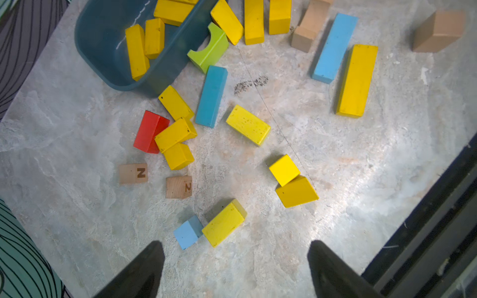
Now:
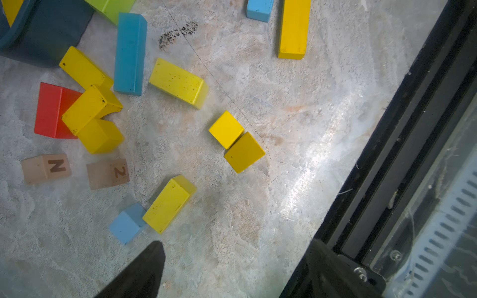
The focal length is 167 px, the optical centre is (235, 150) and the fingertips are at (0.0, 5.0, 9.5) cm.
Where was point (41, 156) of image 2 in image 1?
[133, 164]
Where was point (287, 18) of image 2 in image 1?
[349, 83]
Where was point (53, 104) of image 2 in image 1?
[151, 127]
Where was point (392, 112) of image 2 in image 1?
[447, 180]
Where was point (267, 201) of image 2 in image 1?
[310, 239]
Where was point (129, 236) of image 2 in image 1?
[189, 243]
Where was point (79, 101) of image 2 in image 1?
[170, 127]
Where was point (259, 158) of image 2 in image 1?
[312, 200]
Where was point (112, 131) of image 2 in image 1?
[188, 154]
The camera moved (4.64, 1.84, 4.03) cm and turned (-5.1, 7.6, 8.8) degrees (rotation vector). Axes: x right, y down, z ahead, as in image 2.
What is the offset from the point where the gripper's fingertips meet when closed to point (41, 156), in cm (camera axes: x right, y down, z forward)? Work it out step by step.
Same point in image 1: (133, 164)
Lens distortion: small
Corrected for the turn = (133, 164) rotated by (5.1, -7.6, -8.8) degrees = (103, 168)
Parallax in x = 103 − 41 = 62 px
Pixels from centre = 103 − 235 = -132 px
Depth = (focal length × move right − pixels from centre × move ahead) / parallax = (167 × 4.64 − (-132) × 4.03) / 62 = (774.88 − (-531.96)) / 62 = 1306.84 / 62 = 21.1 cm
Right of the camera ≈ -24.7 cm
Down from the camera ≈ 0.7 cm
Offset = (right, down, depth) − fingertips = (-24.7, 0.7, 21.1) − (0.0, 5.0, 9.5) = (-24.7, -4.3, 11.6) cm
If I closed now, would that point be between the fingertips? no
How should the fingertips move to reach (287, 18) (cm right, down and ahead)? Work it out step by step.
Same point in image 1: (349, 83)
Lens distortion: small, but non-square pixels can throw off triangulation
Depth by eye ≈ 19.1 cm
Right of the camera ≈ 5.9 cm
Down from the camera ≈ -14.2 cm
Offset = (right, down, depth) − fingertips = (5.9, -14.2, 19.1) − (0.0, 5.0, 9.5) = (5.9, -19.2, 9.6) cm
If I closed now, would that point be between the fingertips? no
